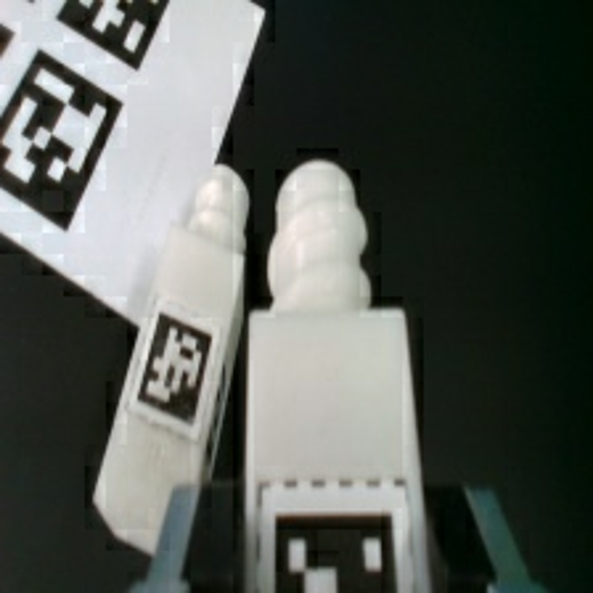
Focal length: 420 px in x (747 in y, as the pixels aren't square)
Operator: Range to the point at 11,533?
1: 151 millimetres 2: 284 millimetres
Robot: 1
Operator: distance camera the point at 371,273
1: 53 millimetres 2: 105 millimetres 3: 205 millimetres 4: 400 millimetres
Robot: 3
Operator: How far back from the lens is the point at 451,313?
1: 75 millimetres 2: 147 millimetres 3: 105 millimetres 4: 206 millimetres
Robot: 4
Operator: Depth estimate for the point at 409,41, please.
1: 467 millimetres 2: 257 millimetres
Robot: 2
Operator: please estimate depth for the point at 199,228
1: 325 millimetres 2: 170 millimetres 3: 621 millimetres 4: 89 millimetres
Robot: 2
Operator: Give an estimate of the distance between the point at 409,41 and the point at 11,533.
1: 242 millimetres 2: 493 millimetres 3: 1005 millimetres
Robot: 1
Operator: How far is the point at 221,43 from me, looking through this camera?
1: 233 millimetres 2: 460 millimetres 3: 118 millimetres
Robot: 1
